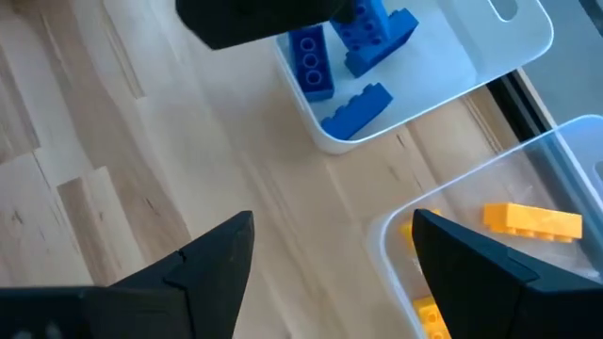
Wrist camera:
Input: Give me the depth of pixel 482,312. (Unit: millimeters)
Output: 70
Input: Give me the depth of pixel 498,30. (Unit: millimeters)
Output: 265
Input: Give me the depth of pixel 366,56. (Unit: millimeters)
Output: 270
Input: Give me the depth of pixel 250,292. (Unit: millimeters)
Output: 264
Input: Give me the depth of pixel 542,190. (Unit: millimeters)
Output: 291
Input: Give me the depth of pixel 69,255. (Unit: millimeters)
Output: 258
